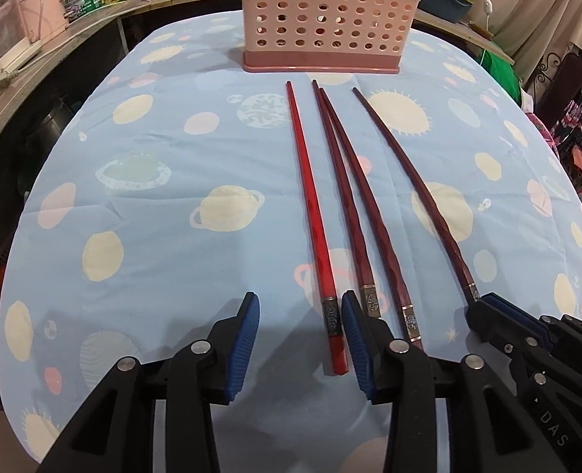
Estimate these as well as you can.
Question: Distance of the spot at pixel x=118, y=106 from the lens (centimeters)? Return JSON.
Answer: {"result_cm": 20.2}

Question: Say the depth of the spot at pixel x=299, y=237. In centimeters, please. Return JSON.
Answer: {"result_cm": 14.7}

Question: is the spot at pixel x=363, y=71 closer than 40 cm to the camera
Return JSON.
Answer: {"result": true}

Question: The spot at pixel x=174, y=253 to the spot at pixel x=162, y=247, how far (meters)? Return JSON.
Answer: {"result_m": 0.010}

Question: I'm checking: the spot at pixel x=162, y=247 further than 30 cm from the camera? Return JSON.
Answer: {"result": false}

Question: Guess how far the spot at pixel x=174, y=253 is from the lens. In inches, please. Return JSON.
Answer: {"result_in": 5.4}

